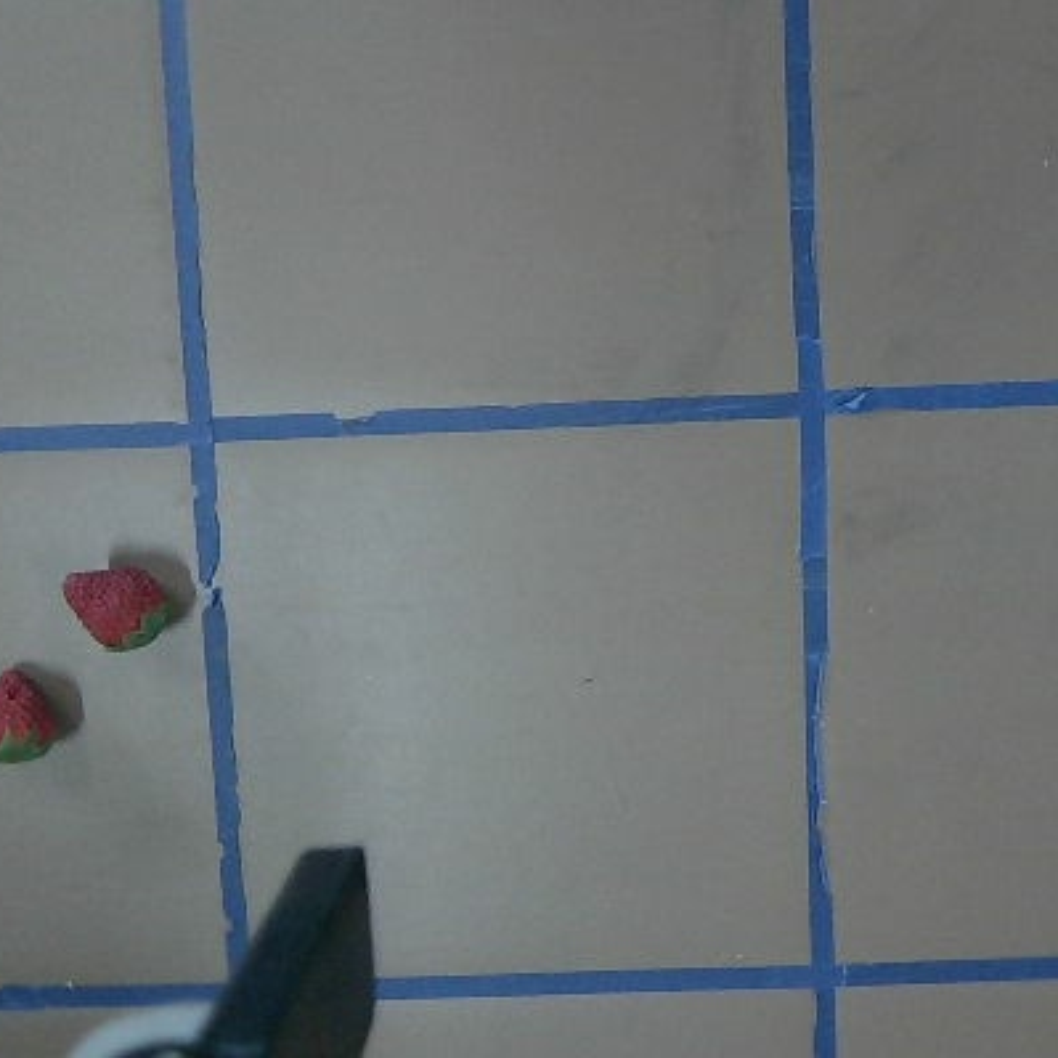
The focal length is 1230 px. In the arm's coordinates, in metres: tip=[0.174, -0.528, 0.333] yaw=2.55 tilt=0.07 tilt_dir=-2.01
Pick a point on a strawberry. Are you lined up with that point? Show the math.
Strawberry: pixel (117, 605)
Where the gripper would land: (693, 546)
Offset right in the image ~ -0.220 m
Offset up in the image ~ -0.014 m
Image right, in the arm's axes = (cos(yaw), sin(yaw)) = (cos(2.55), sin(2.55)) = (-0.830, 0.558)
Image up, in the arm's axes = (-sin(yaw), cos(yaw)) = (-0.558, -0.830)
Move = offset right * image right + offset up * image up = -0.220 * (-0.830, 0.558) + (-0.014) * (-0.558, -0.830) = (0.190, -0.111) m
New position = tip + move = (0.174, -0.528) + (0.190, -0.111) = (0.364, -0.639) m
Length of the move = sqrt(0.190**2 + (-0.111)**2) = 0.220 m
Lined up (within 0.02 m)? 0.220 >= 0.02, so no
